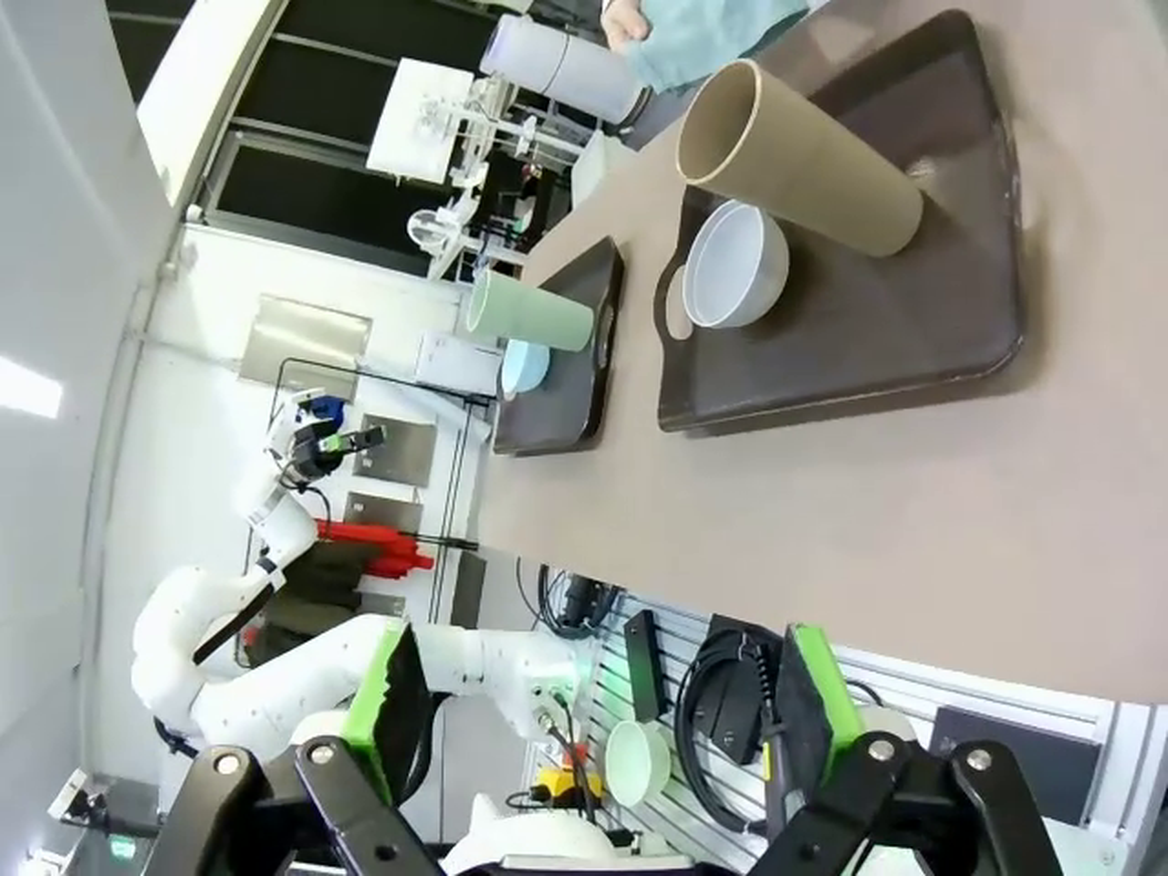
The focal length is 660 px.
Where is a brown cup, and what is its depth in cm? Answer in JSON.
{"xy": [756, 145], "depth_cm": 33.3}
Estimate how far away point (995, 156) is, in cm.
34.2
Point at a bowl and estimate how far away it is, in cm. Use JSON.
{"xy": [727, 254], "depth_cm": 56.2}
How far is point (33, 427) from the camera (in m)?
2.186
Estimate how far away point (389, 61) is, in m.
3.856
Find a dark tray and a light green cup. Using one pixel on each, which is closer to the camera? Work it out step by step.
Dark tray: at (862, 327), depth ≈ 44.2 cm
Light green cup: at (508, 309), depth ≈ 82.3 cm
Comparison: 44.2 < 82.3
Closer: dark tray
